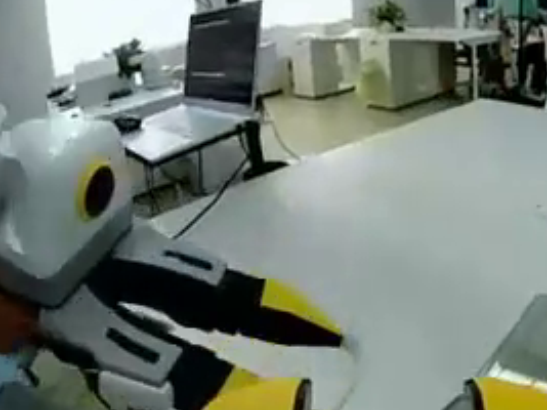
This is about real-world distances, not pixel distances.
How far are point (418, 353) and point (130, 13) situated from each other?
15.186 feet

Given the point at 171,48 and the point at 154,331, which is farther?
the point at 171,48

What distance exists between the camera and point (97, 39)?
13.322ft

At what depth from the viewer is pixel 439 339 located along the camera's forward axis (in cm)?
40.1

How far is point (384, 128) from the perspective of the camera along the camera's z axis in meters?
3.614

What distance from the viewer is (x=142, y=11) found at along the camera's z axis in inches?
163.64

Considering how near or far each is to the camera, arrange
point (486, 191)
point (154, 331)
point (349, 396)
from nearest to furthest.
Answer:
point (154, 331) < point (349, 396) < point (486, 191)

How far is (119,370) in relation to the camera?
16.0cm

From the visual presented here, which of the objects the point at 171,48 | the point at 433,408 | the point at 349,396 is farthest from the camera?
the point at 171,48

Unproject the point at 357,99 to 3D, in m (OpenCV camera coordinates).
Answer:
(0.925, -1.190, 4.692)

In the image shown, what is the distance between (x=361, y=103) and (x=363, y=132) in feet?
3.496

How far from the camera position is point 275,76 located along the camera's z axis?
5240 mm

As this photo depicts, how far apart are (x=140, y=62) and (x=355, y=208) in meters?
2.564

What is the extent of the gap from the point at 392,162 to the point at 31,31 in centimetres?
436.1

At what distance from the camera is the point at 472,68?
12.667 ft

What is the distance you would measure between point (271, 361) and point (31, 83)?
14.820ft

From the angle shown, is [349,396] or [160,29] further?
[160,29]

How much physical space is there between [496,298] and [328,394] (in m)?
0.224

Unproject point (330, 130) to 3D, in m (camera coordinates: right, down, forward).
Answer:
(0.502, -0.663, 3.770)

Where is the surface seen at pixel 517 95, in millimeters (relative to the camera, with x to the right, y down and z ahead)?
(2467, -1141, 3823)

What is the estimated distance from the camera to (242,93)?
918 millimetres

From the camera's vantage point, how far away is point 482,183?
2.304ft

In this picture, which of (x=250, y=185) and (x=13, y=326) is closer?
(x=13, y=326)
